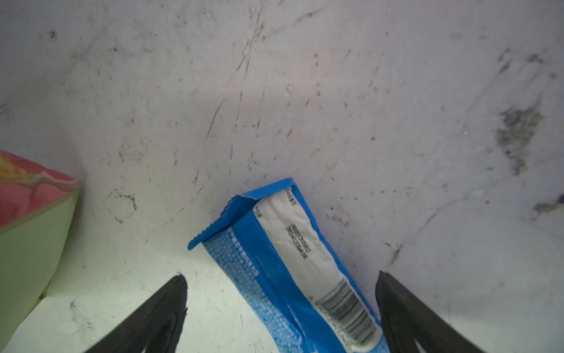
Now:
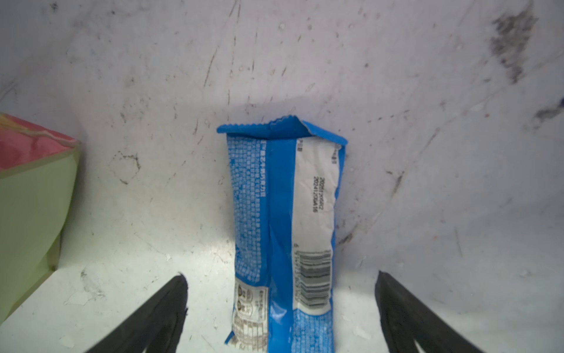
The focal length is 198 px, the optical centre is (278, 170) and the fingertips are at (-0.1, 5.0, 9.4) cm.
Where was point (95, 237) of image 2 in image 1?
[86, 270]
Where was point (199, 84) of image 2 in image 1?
[202, 134]
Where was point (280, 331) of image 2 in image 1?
out of view
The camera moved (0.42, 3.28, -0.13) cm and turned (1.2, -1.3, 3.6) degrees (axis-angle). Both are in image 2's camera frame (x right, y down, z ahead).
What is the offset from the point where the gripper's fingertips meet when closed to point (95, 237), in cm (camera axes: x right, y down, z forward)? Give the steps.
Match in image 1: (86, 270)
Lens distortion: small
Corrected for the turn = (86, 270) rotated by (-1.2, 1.3, -3.6) degrees = (99, 285)
Shift in y = 285 − 237 = 48 px
Pixels from centre = 285 − 170 = 115 px
Depth = (focal length × move down − pixels from centre × move ahead) ÷ shift = (198 × 3.28 − 115 × (-0.13)) ÷ 48 = (649.44 − (-14.95)) ÷ 48 = 664.39 ÷ 48 = 13.8 cm
Right of the camera ≈ -12.8 cm
Down from the camera ≈ 4.4 cm
From the fingertips = (right, down, depth) − fingertips = (-12.8, 4.4, 13.8) − (-0.1, 5.0, 9.4) = (-12.7, -0.6, 4.4) cm
Between the fingers? no
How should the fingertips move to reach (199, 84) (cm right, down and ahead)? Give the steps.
Match in image 1: (202, 134)
Lens distortion: small
Corrected for the turn = (202, 134) rotated by (-1.2, 1.3, -3.6) degrees = (205, 143)
Shift in y = 143 − 84 = 59 px
Pixels from centre = 143 − 170 = -27 px
Depth = (focal length × move down − pixels from centre × move ahead) ÷ shift = (198 × 3.28 − (-27) × (-0.13)) ÷ 59 = (649.44 − 3.51) ÷ 59 = 645.93 ÷ 59 = 10.9 cm
Right of the camera ≈ -4.4 cm
Down from the camera ≈ -4.5 cm
From the fingertips = (right, down, depth) − fingertips = (-4.4, -4.5, 10.9) − (-0.1, 5.0, 9.4) = (-4.3, -9.5, 1.5) cm
Between the fingers? no
